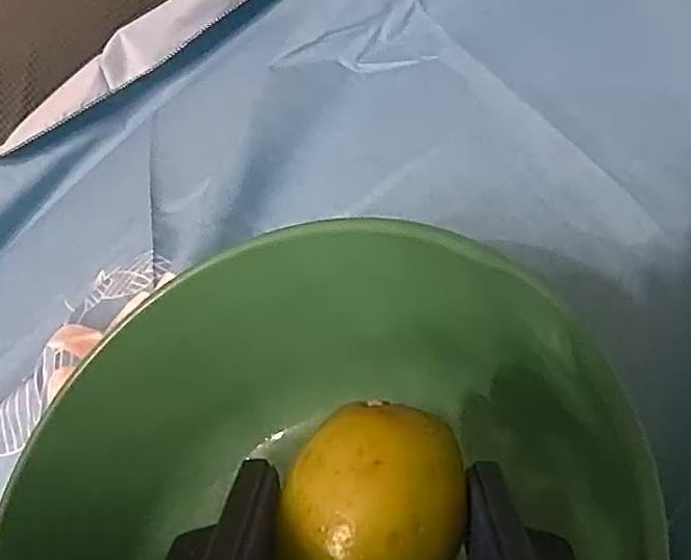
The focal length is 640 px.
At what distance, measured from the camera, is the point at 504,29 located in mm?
343

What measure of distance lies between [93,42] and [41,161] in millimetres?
117

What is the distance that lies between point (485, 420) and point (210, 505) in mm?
114

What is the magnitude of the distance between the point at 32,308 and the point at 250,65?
239 millimetres

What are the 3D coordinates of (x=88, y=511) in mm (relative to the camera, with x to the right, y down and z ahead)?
(-96, 84, 212)

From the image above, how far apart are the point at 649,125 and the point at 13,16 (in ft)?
1.760

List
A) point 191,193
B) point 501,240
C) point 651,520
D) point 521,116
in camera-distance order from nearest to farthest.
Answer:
point 651,520
point 501,240
point 521,116
point 191,193

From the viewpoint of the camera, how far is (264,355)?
22.0 centimetres

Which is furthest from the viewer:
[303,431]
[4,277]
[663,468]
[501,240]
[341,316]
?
[4,277]

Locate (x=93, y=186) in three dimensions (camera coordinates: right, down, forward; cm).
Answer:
(-20.7, -7.8, 49.4)

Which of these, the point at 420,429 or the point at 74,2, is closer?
the point at 420,429

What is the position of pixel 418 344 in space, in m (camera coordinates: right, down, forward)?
(0.022, 0.020, 0.196)

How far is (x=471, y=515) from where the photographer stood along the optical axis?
102 mm

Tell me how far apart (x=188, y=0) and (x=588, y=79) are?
0.328 meters

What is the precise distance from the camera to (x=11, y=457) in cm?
32.4

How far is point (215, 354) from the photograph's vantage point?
0.720ft

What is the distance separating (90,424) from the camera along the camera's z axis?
0.215 meters

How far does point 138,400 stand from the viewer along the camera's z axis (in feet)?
0.722

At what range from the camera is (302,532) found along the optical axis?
0.326 ft

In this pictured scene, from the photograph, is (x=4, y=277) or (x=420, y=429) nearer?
(x=420, y=429)

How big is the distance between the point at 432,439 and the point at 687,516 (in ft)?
0.349

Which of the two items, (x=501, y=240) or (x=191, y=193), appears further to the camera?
(x=191, y=193)

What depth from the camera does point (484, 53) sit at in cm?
33.7
